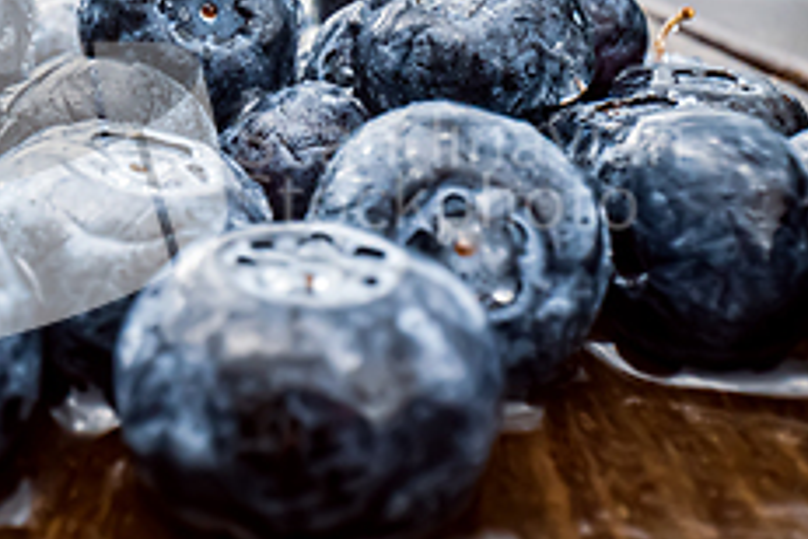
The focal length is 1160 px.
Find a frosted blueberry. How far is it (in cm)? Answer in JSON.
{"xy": [309, 393], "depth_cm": 4.9}
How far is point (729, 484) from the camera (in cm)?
5.0
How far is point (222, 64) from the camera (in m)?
0.052
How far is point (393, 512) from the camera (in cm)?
4.9
